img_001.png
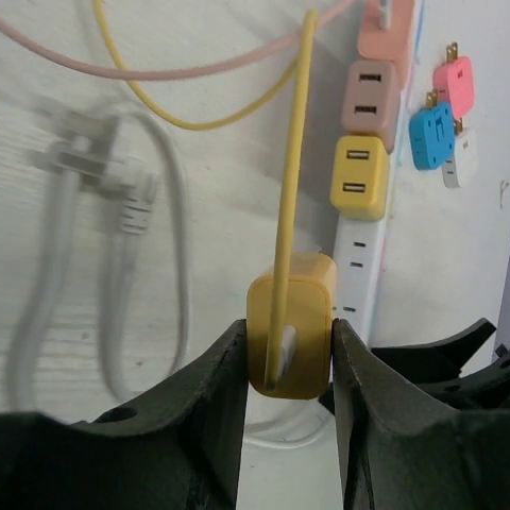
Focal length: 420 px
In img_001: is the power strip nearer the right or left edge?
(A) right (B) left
A
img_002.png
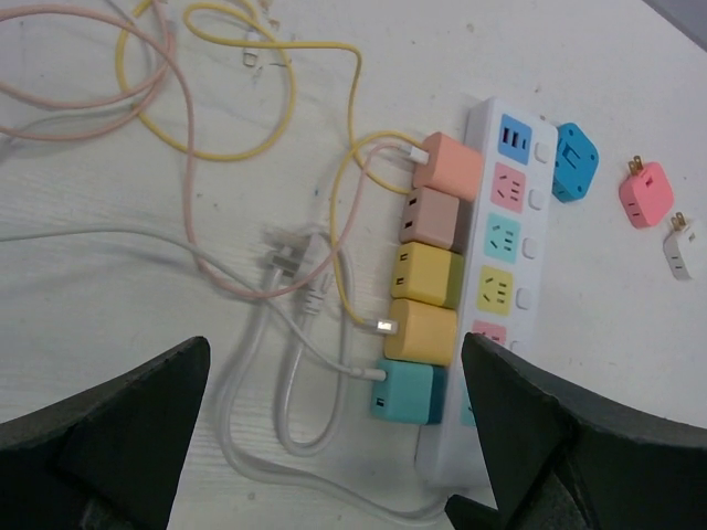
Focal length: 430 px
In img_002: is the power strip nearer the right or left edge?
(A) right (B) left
A
